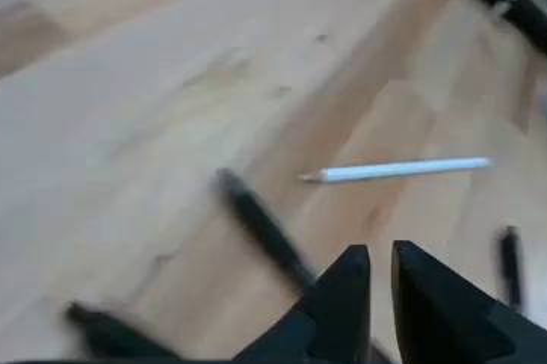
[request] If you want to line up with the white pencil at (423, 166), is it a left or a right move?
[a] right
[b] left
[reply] [a]
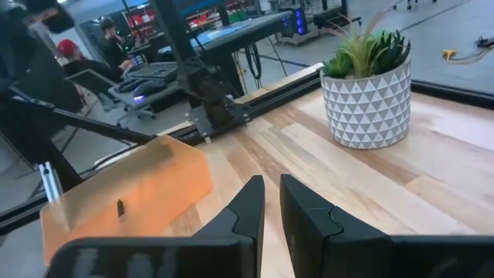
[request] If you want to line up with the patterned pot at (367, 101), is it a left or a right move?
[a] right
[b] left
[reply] [a]
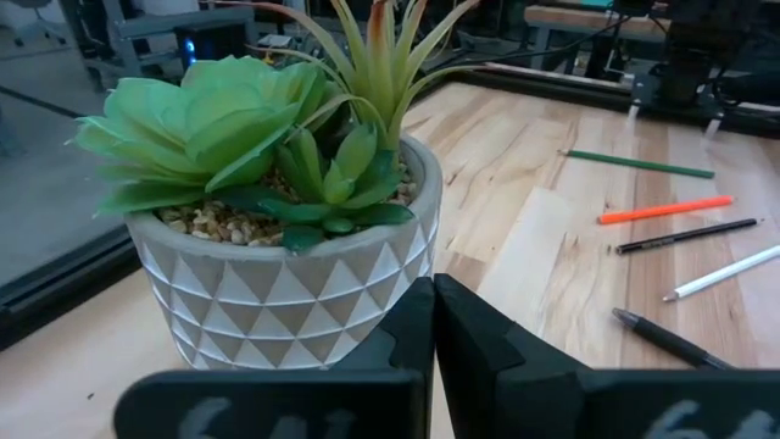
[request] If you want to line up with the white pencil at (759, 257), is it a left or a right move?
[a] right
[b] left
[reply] [a]
